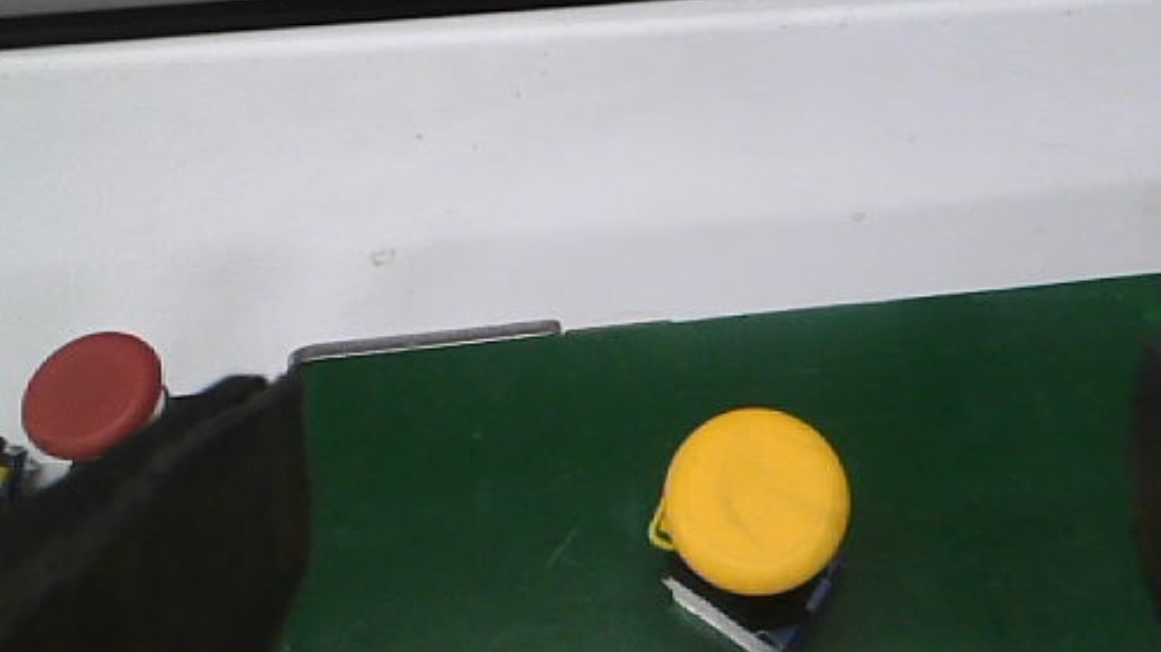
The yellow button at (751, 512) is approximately four centimetres in width.
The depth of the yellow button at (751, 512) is twenty-five centimetres.
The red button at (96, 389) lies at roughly thirty-two centimetres from the camera.
